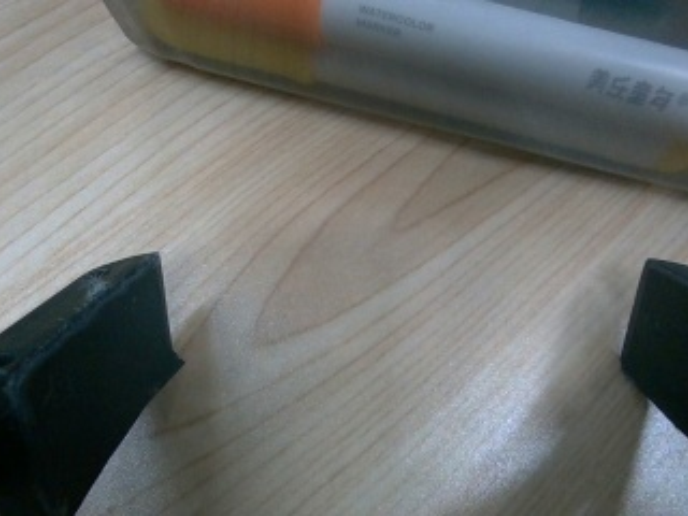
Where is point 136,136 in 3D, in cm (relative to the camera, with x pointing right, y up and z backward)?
(-5.4, 3.2, -12.3)

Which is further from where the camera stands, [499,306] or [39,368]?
[499,306]

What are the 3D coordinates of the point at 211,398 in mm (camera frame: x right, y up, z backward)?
(-27, -29, -96)

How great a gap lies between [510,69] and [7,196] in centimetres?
12.2

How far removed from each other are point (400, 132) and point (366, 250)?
3.6cm

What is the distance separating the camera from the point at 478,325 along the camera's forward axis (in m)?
0.10

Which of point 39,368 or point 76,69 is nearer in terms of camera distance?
point 39,368

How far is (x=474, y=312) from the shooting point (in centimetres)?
10.3

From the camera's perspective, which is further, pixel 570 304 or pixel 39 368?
pixel 570 304

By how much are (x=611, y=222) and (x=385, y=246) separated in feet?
0.18

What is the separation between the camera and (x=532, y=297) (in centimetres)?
10.5

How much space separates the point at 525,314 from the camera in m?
0.10

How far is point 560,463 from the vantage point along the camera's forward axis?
9.0cm

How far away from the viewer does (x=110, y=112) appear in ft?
0.41

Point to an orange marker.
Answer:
[499, 65]

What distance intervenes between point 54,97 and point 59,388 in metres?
0.10

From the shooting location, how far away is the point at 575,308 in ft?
0.34

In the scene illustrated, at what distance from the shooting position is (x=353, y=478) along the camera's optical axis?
0.294 ft
